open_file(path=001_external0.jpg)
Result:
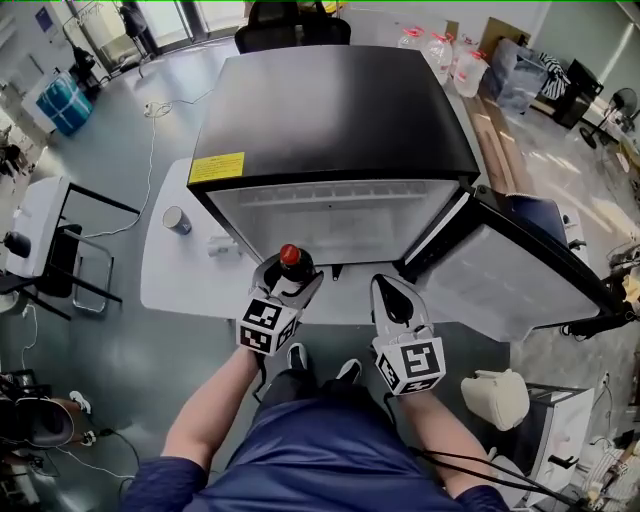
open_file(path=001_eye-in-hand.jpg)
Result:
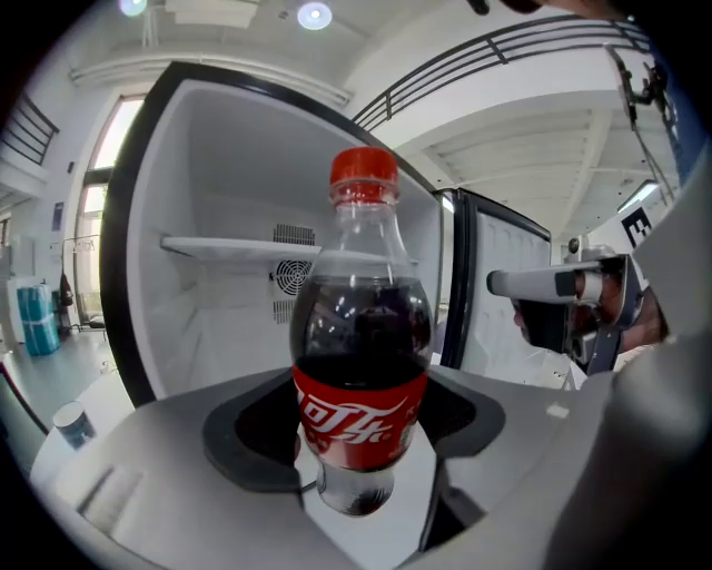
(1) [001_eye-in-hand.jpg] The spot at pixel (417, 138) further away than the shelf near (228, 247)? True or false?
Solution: true
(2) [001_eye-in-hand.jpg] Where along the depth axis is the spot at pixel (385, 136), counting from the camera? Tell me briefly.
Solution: Estimated at 62.4 in.
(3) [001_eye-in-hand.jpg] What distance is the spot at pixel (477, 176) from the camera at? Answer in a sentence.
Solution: I'd estimate 75.9 in.
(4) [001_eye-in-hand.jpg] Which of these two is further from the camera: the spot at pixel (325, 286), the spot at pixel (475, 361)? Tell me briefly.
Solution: The spot at pixel (475, 361).
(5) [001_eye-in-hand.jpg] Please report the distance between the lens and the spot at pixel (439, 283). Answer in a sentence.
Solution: It's about 11.7 in away.
